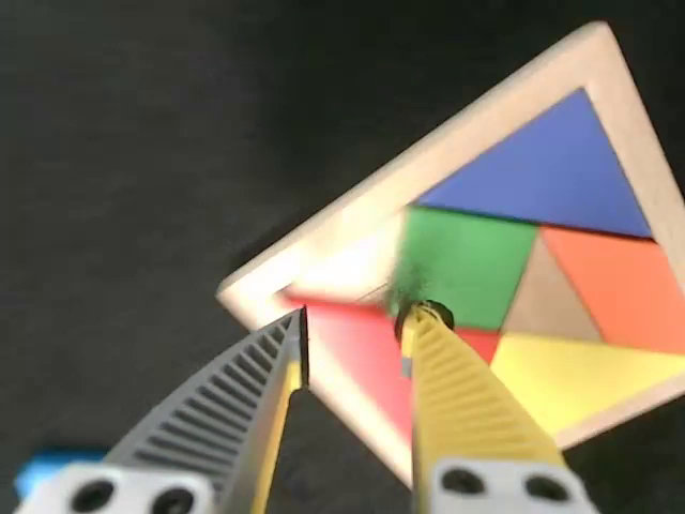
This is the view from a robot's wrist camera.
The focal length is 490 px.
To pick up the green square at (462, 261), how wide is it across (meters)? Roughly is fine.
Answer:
about 0.03 m
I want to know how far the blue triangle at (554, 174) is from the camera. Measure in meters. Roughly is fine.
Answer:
about 0.12 m
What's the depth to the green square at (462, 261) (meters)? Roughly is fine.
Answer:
about 0.13 m
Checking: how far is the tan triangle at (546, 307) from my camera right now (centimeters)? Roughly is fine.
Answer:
about 14 cm
